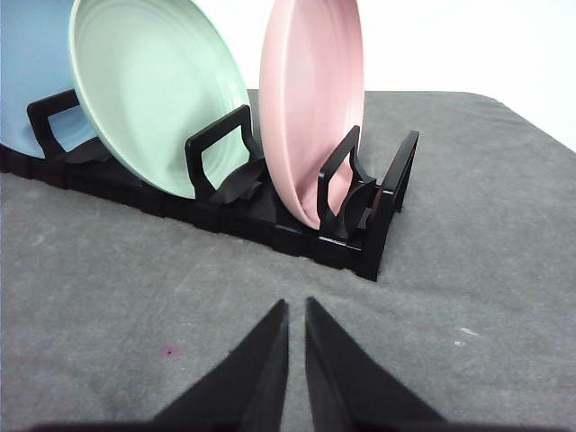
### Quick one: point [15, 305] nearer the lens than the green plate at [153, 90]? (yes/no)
Yes

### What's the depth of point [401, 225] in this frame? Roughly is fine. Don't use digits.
Thirty-eight centimetres

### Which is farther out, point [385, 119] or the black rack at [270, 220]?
Point [385, 119]

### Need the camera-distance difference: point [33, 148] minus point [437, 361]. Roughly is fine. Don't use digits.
Fourteen centimetres

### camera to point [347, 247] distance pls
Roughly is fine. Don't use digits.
Thirty-one centimetres

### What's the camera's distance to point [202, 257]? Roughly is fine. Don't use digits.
Thirty-two centimetres

